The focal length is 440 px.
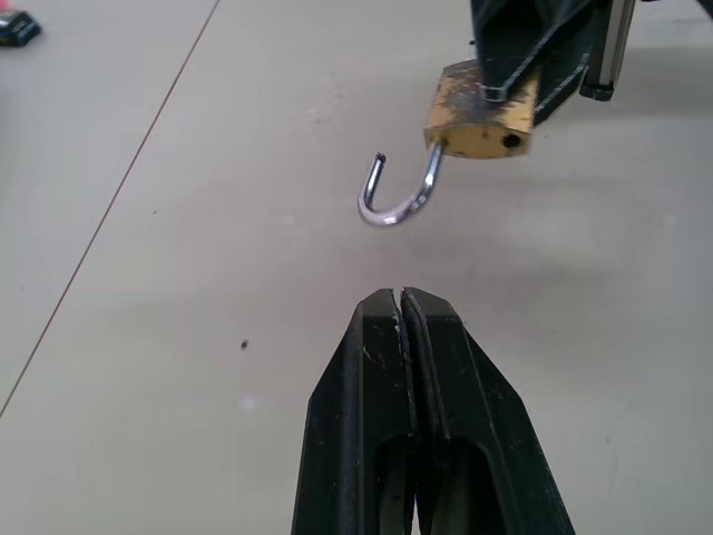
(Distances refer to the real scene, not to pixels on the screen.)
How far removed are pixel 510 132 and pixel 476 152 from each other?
0.01 metres

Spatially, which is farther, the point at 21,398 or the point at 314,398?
the point at 21,398

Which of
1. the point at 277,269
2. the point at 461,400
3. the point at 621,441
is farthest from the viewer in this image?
the point at 277,269

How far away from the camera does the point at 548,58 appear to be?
108 mm

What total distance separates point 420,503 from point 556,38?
106 mm

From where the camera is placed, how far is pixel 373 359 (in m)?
0.07

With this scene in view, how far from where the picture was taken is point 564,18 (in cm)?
10.2

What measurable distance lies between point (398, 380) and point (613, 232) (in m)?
0.19

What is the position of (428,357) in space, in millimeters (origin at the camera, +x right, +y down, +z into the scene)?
(11, 14, 69)

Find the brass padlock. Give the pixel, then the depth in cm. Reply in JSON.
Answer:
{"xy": [482, 113], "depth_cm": 10.3}

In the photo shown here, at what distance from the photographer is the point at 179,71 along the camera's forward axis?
0.30 m

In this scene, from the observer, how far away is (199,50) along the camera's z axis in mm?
310

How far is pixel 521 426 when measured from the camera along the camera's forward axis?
0.06m

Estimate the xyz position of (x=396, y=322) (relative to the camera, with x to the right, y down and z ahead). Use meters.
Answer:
(0.007, 0.009, 0.077)

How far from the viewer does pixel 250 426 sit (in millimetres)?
162

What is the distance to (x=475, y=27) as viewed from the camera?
0.11 meters

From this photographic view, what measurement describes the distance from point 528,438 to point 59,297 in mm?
213
